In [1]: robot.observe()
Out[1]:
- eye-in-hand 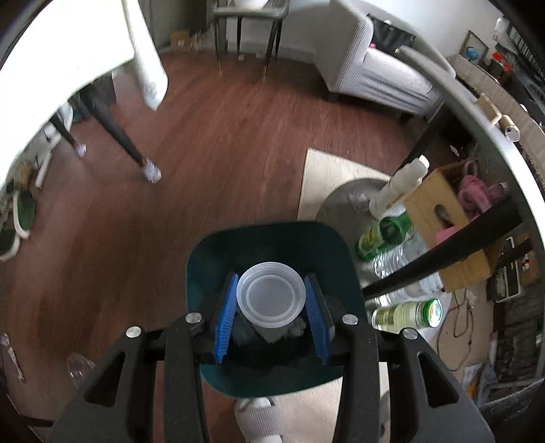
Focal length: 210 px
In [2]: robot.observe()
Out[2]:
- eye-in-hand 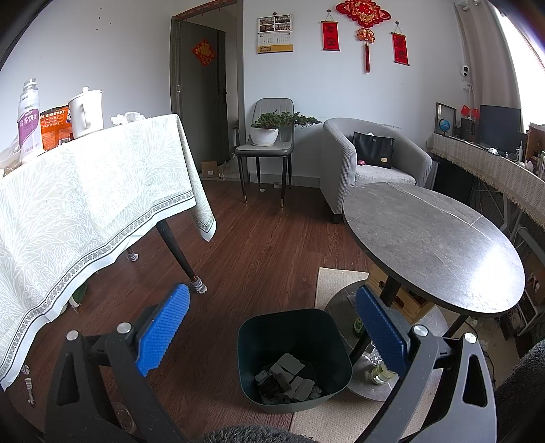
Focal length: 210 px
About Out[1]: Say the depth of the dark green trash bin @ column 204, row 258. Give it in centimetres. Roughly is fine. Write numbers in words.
Twenty-nine centimetres.
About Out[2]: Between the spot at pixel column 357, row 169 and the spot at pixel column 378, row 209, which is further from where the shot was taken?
The spot at pixel column 357, row 169.
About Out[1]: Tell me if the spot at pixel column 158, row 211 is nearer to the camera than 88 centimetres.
Yes.
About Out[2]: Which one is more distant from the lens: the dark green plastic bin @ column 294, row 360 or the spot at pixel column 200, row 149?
The spot at pixel column 200, row 149.
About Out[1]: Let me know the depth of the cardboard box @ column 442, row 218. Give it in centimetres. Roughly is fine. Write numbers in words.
Nineteen centimetres.
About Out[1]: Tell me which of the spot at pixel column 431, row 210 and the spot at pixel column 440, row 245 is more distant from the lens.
The spot at pixel column 431, row 210.
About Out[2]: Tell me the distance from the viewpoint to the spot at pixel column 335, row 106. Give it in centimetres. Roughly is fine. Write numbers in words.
One hundred forty-nine centimetres.
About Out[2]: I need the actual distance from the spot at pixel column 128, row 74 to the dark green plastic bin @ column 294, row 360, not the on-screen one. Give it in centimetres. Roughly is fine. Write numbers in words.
Two hundred thirty centimetres.
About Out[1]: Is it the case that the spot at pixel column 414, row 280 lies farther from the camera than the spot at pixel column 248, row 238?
No.
